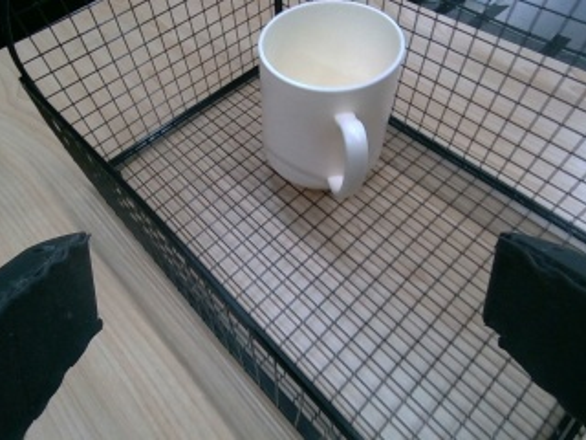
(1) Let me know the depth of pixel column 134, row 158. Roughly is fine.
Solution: That's 31 cm.
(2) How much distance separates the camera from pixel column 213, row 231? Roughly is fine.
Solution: It's roughly 27 cm from the lens.
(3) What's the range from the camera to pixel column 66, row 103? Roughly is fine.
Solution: Pixel column 66, row 103 sits about 35 cm away.
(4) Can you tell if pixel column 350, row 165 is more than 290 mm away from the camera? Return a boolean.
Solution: False
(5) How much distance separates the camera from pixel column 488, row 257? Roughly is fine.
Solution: About 26 cm from the camera.
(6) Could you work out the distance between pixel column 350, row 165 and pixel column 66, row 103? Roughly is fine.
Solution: I get 29 cm.
